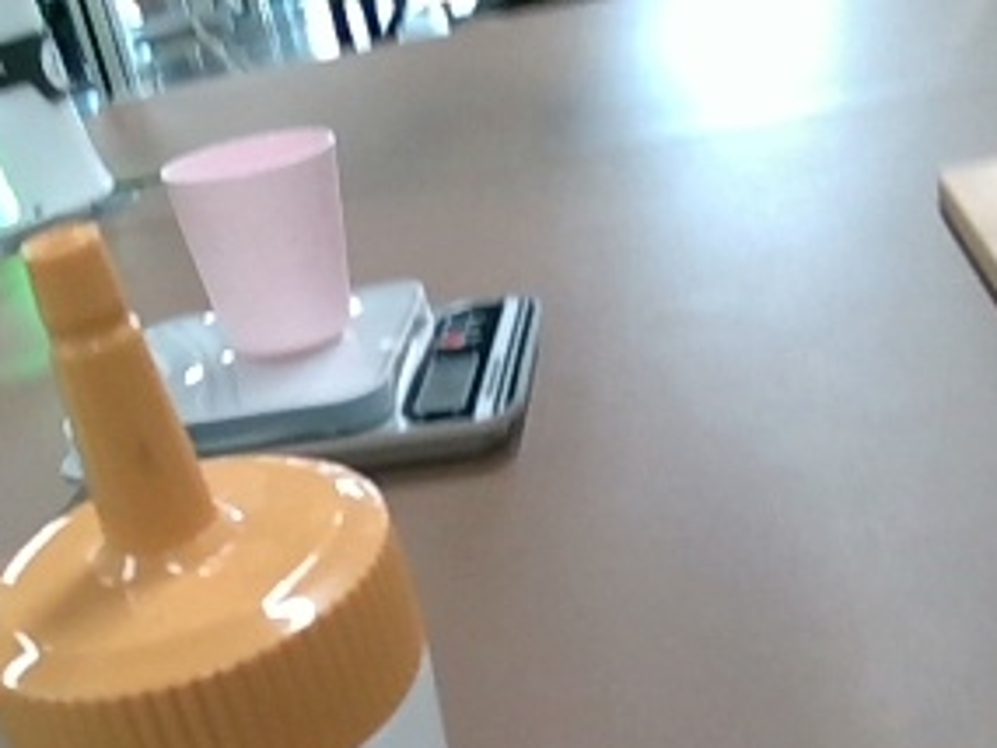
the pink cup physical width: 2.4 in
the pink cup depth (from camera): 21.6 in
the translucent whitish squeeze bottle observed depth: 5.5 in
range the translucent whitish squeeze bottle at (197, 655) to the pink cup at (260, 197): 17.4 in
